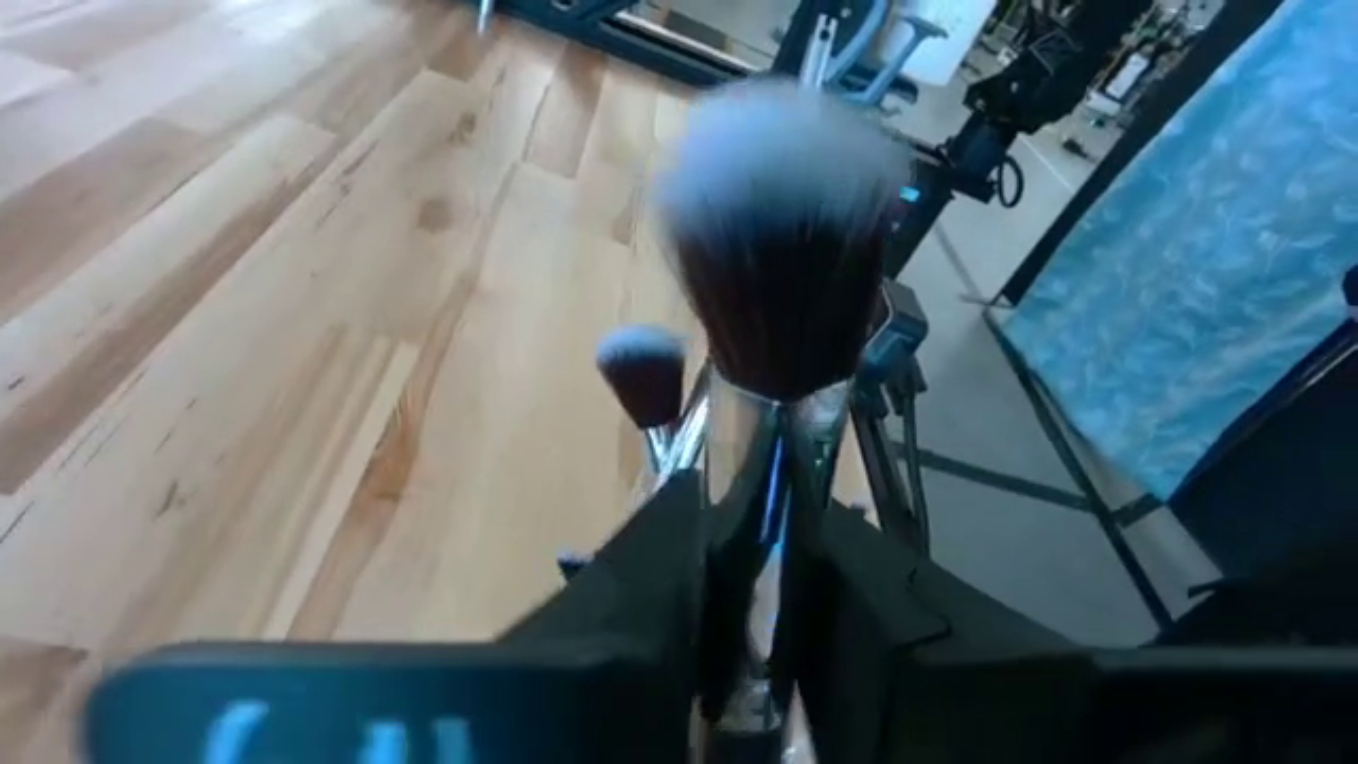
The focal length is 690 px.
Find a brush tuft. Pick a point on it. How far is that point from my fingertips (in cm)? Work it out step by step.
Where the fingertips would meet: pixel (748, 507), depth ≈ 11.0 cm
Brush tuft: pixel (639, 357), depth ≈ 17.3 cm
Forward = object depth − fingertip depth = 17.3 − 11.0 = 6.3 cm
Right of the fingertips ≈ -2.1 cm
Down from the fingertips ≈ -2.7 cm
Straight-line distance = √(forward² + right² + down²) = √(6.3² + (-2.1)² + (-2.7)²) = 7.2 cm
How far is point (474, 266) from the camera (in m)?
0.368
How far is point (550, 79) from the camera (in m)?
0.599
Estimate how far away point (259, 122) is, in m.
0.390
